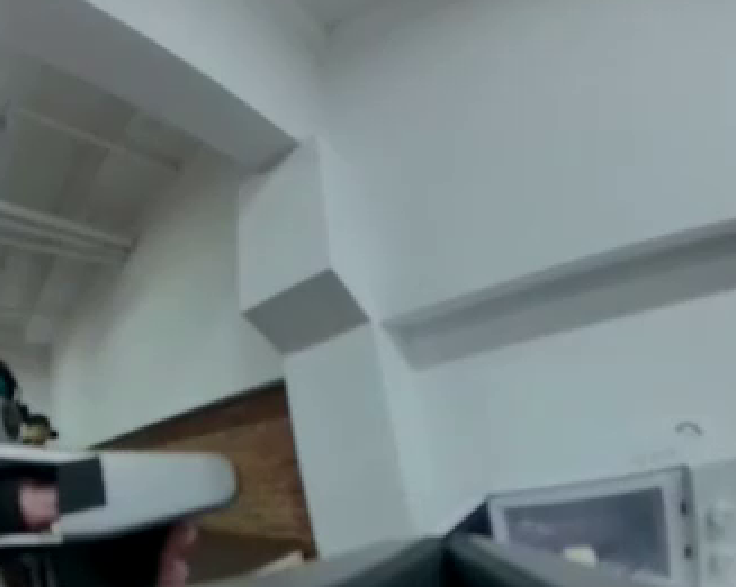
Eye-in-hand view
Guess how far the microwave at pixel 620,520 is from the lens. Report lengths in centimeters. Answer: 36.3
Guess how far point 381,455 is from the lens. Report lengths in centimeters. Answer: 88.5
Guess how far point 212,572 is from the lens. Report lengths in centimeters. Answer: 99.4
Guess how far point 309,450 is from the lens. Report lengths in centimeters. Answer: 104.0
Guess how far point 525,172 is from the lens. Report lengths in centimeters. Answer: 88.8
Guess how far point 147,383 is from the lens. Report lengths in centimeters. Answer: 195.3
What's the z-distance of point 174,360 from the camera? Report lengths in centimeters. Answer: 177.8
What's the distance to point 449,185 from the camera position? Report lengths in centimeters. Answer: 101.4
